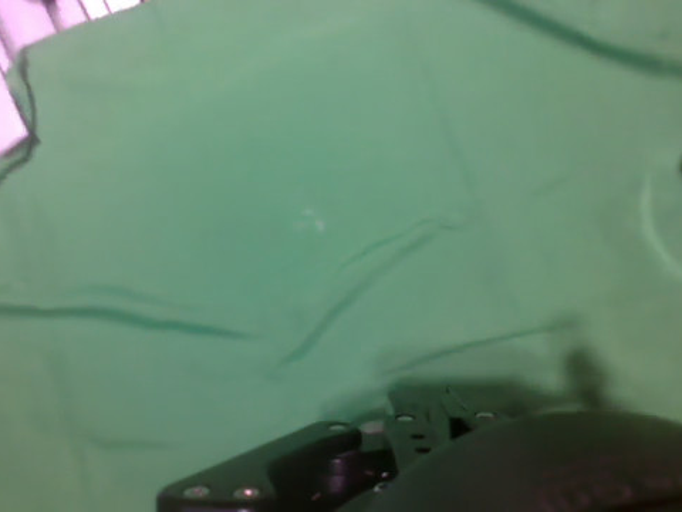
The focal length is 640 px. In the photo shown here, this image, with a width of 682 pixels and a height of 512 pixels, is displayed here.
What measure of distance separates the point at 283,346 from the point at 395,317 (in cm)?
9.0

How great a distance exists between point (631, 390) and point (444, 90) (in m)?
0.270

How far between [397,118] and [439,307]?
0.151 m

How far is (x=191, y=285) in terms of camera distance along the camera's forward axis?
500mm

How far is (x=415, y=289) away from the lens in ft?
1.642

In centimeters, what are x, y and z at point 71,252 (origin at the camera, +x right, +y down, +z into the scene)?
(-21.3, -0.3, 50.1)

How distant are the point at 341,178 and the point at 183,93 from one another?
5.64 inches

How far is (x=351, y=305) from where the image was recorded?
19.67 inches

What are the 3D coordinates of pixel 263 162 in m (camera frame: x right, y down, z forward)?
(-0.061, -0.074, 0.505)

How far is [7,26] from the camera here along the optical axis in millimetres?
512

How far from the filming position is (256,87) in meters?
0.508

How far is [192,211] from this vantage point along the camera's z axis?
50.3cm

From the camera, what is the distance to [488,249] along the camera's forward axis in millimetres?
502

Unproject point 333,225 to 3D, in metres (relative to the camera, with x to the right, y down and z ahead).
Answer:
(-0.006, -0.024, 0.503)

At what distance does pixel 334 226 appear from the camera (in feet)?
1.649

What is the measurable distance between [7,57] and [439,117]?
0.350 m

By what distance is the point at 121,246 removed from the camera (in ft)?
1.645

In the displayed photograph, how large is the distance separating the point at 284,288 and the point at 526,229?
192 millimetres
